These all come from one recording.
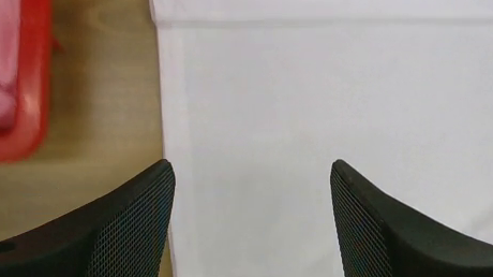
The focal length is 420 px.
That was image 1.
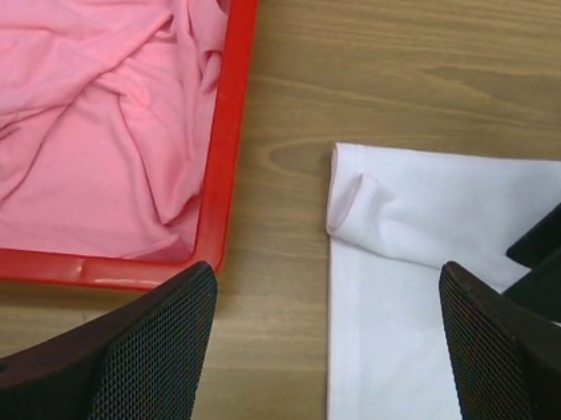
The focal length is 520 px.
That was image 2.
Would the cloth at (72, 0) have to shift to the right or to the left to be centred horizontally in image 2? Right
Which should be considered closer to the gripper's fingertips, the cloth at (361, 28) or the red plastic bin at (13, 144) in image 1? The red plastic bin
